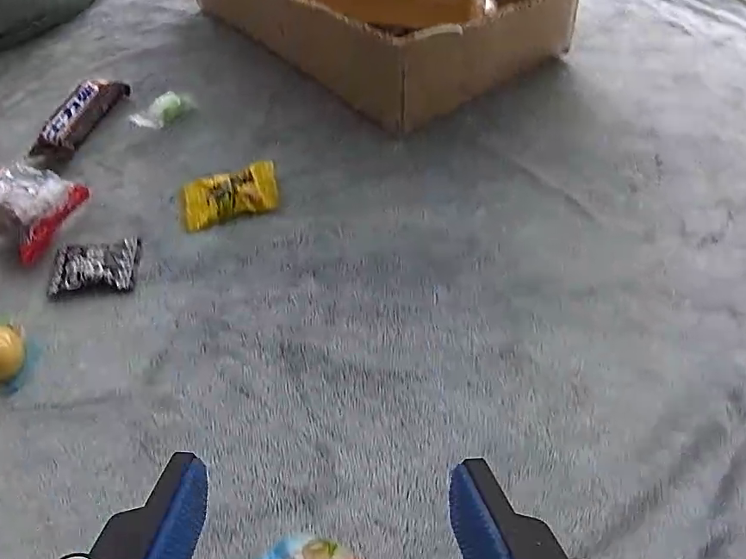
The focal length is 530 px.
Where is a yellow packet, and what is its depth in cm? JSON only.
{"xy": [217, 198], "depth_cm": 25.5}
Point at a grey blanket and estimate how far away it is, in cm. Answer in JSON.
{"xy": [691, 280], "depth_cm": 21.4}
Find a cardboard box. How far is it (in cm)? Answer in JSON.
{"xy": [404, 81], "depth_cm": 23.9}
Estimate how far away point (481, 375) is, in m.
0.204
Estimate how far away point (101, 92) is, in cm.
30.3
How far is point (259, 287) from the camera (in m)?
0.235
